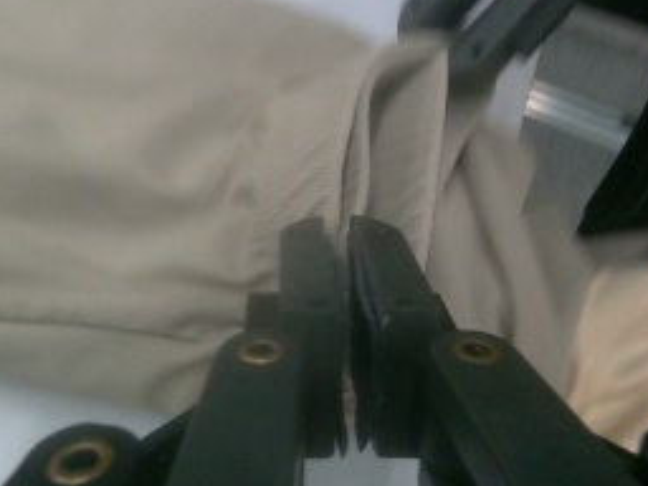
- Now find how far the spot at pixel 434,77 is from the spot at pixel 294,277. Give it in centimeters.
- 8.1 centimeters or so.
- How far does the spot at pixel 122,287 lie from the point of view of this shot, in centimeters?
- I'd say 13.7 centimeters.
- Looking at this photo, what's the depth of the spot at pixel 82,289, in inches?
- Somewhere near 5.2 inches.
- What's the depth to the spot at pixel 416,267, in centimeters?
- The depth is 8.9 centimeters.
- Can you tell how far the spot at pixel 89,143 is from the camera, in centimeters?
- Maybe 16.0 centimeters.
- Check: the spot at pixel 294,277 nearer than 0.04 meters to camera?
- No
